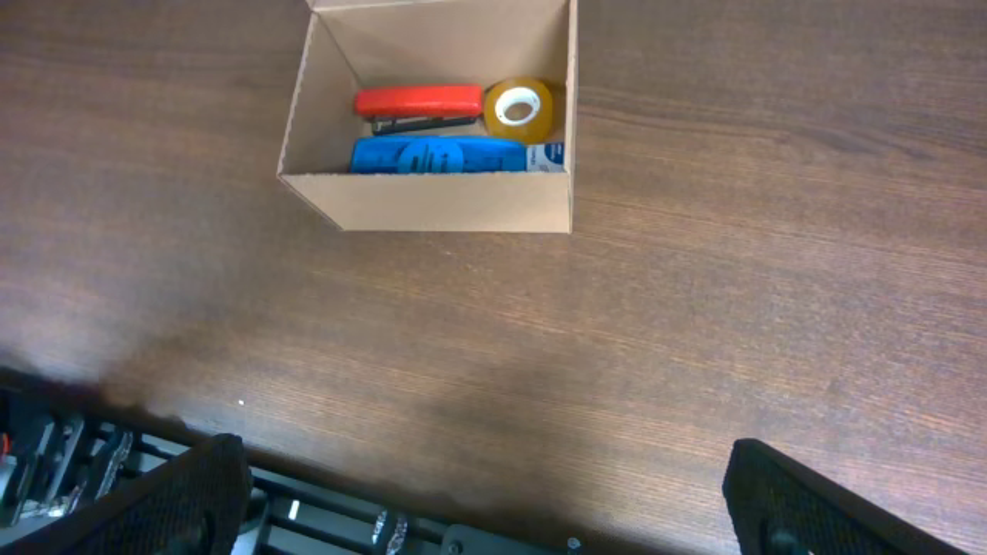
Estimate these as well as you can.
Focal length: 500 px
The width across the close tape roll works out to 55 mm.
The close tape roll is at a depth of 423 mm.
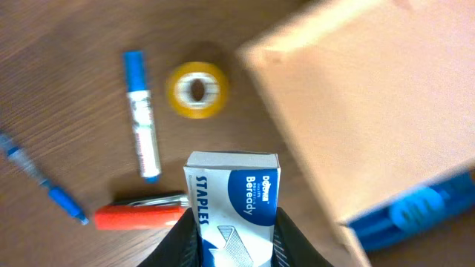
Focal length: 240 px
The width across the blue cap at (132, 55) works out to 18 mm.
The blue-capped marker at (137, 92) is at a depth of 239 mm.
